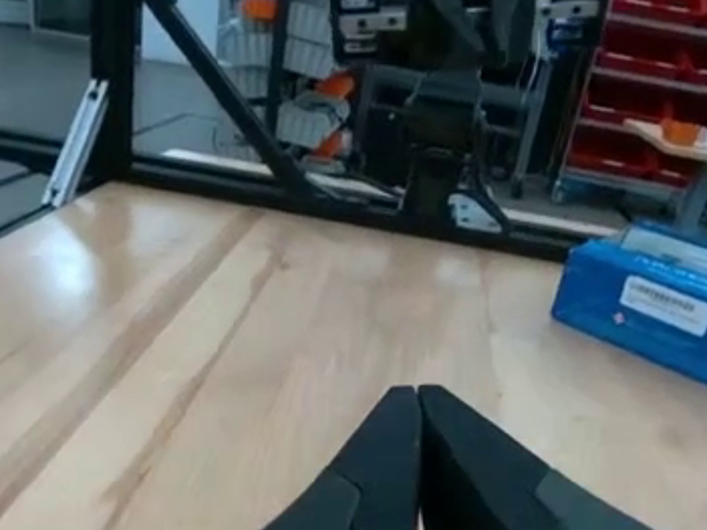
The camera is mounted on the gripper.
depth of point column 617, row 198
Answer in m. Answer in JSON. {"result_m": 3.702}
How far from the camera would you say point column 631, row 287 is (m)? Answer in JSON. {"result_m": 0.509}
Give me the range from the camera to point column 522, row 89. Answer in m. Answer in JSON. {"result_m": 3.744}
